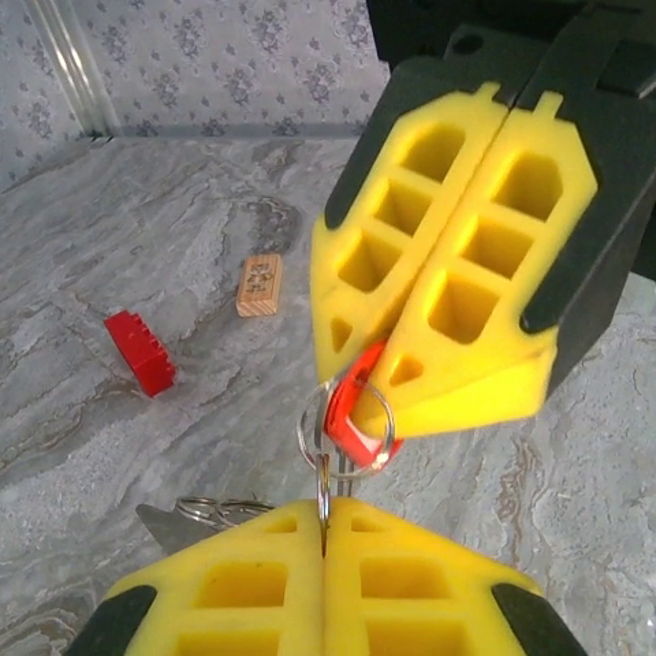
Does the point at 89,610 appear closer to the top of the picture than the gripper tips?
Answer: no
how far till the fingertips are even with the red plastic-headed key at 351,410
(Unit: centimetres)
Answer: 1.3 cm
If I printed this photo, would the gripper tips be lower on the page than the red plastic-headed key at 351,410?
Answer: yes
